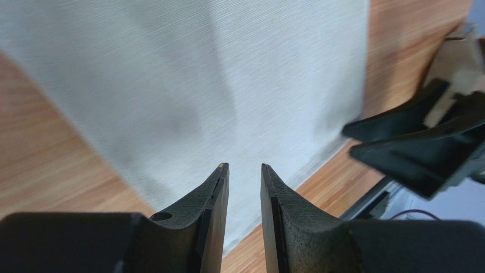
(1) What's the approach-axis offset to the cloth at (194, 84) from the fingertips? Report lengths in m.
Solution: Roughly 0.052 meters
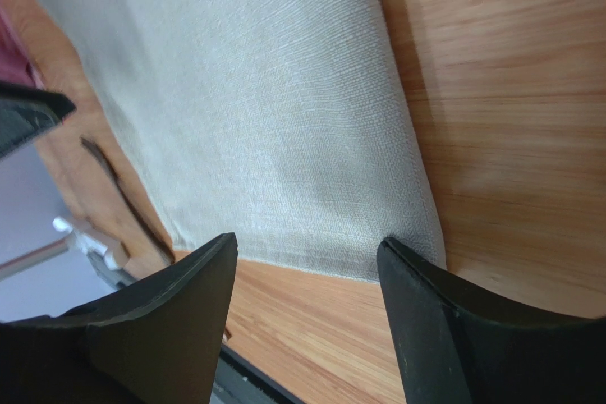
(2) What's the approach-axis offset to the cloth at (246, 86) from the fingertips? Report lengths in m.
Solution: Roughly 0.066 meters
